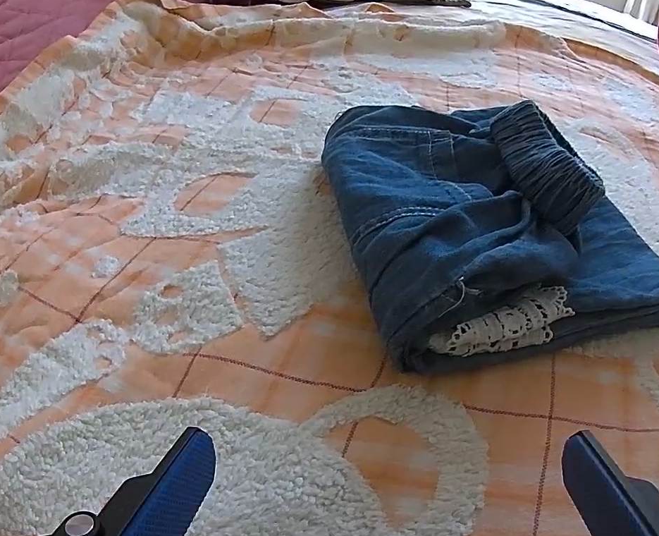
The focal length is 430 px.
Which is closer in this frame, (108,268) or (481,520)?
(481,520)

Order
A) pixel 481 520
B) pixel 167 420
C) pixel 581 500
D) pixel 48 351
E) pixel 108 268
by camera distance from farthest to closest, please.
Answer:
pixel 108 268 → pixel 48 351 → pixel 167 420 → pixel 481 520 → pixel 581 500

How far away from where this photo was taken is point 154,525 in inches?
2.93

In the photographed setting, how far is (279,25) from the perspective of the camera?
49.8 centimetres

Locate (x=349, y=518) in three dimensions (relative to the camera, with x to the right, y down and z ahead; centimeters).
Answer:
(0.5, 8.7, 13.4)

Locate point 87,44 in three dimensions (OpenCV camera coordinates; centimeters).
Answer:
(-28.0, -25.7, 38.8)

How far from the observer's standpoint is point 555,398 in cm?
16.6

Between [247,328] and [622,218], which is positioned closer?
[247,328]

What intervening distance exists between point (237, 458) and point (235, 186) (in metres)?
0.193

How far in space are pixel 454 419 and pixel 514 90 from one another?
405mm

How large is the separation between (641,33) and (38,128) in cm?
145.5

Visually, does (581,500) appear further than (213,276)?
No

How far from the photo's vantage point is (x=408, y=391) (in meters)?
0.173

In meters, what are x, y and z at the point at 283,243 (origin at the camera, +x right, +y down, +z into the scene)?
(-0.026, -0.014, 0.247)

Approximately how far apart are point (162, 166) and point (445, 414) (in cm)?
27.2

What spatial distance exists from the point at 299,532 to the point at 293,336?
0.089 metres

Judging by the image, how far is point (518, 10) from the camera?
32.83 inches

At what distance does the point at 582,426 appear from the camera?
0.505ft

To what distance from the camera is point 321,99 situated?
1.289 ft

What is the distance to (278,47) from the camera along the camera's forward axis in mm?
500

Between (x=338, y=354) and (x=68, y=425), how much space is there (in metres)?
0.129

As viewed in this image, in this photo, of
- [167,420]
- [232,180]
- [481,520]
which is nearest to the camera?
[481,520]

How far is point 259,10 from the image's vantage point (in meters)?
0.551
